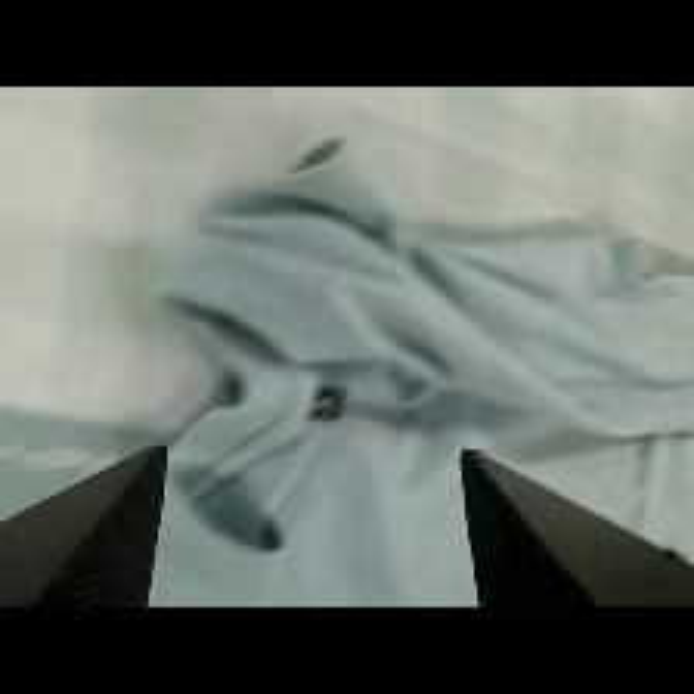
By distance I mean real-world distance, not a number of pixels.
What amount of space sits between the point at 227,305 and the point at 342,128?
0.318 feet

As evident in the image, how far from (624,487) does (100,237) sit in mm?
329

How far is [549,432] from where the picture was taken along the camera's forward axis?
40.8 centimetres

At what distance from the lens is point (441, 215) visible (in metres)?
0.36

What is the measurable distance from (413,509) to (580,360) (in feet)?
0.42

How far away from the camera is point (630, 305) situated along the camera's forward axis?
0.43 meters

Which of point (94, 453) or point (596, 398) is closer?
point (94, 453)

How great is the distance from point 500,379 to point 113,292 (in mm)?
204

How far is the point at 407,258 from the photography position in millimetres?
357

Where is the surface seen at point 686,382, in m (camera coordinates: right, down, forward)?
(0.222, 0.014, 0.455)

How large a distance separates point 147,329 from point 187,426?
4.4 cm

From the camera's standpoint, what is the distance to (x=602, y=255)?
0.41m

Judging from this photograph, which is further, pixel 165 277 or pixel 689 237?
pixel 689 237

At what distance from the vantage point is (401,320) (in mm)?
358

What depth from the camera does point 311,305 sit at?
334 millimetres

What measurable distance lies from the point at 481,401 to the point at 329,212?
127mm

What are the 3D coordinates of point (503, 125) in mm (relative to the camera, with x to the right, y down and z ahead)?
(91, -118, 376)

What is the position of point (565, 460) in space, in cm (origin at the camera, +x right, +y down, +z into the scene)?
(13.6, 5.7, 41.7)

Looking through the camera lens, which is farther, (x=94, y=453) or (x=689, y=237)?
(x=689, y=237)

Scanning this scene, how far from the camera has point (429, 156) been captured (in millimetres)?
358

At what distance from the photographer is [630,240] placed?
0.42 m
